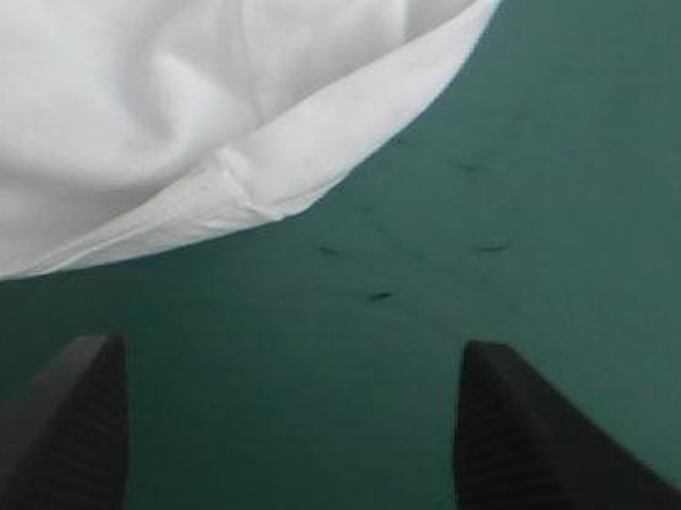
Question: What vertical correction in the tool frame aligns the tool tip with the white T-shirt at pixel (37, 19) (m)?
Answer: Up by 0.031m.

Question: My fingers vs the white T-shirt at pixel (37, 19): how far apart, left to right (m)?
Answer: Left by 0.058m.

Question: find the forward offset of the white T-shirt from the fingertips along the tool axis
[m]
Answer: Approximately 0.105m.

